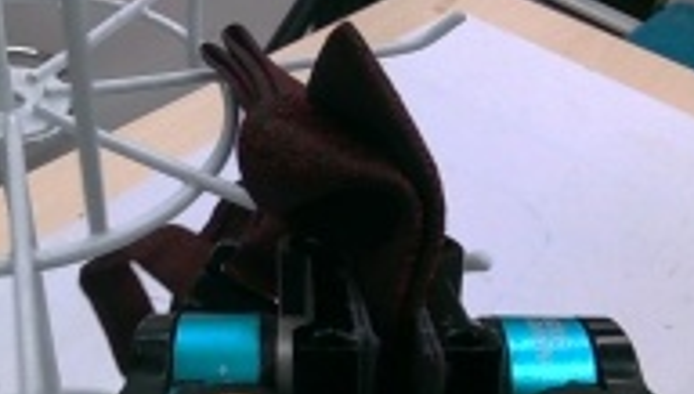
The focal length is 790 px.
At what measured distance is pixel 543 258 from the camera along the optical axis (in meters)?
0.465

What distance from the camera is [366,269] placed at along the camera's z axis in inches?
3.99

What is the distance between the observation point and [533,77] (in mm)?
625

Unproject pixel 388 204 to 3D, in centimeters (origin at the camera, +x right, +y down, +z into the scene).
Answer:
(0.5, 0.1, 9.9)

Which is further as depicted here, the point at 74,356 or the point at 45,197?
the point at 45,197

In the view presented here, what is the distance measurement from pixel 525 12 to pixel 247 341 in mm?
727

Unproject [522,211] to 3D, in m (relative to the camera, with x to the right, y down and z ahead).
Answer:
(0.107, 0.010, 0.495)

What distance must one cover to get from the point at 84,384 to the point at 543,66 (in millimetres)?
443

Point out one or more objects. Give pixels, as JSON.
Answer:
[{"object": "bow tie", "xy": [341, 178]}]

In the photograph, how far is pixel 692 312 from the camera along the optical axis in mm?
449

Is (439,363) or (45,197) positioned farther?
(45,197)

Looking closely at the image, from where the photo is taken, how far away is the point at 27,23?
185.8 centimetres

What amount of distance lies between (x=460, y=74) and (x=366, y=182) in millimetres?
529

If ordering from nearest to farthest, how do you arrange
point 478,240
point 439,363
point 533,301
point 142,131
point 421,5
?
point 439,363 < point 533,301 < point 478,240 < point 142,131 < point 421,5

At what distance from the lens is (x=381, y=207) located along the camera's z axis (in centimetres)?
10.0

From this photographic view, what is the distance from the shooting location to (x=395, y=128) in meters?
0.099

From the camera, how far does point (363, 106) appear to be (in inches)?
4.01

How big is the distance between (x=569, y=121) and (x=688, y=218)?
0.368 ft
